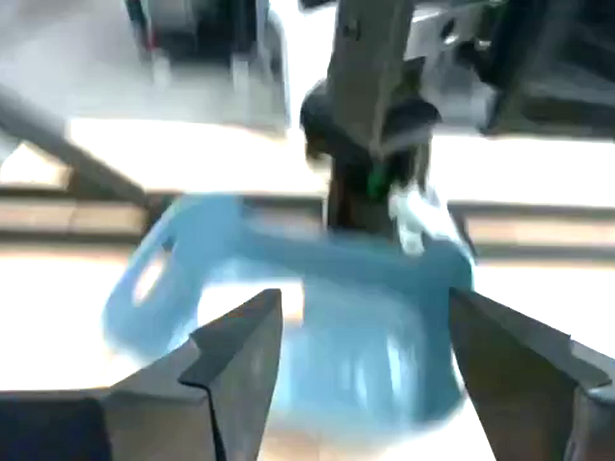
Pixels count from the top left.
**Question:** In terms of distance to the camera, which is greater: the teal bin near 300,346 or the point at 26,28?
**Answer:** The point at 26,28.

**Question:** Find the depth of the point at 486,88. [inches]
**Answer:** About 4.4 inches.

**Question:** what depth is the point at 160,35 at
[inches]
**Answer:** About 87.9 inches.

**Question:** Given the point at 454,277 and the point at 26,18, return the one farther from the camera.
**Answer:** The point at 26,18.

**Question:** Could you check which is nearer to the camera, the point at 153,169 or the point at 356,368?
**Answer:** The point at 356,368.

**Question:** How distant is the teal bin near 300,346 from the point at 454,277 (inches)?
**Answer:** About 4.5 inches.

